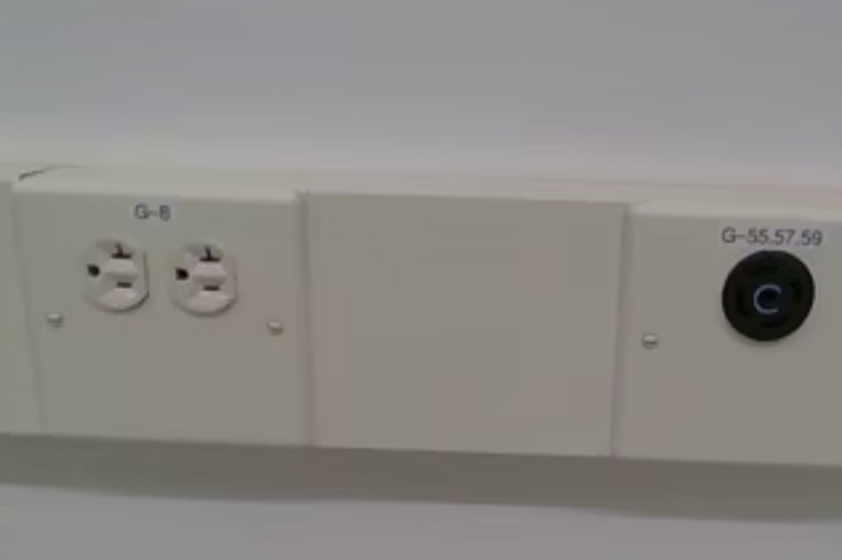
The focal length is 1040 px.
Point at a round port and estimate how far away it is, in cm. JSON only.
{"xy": [768, 286], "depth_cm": 46.0}
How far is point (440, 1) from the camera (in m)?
0.46
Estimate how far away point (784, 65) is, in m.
0.47
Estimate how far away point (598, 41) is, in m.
0.47
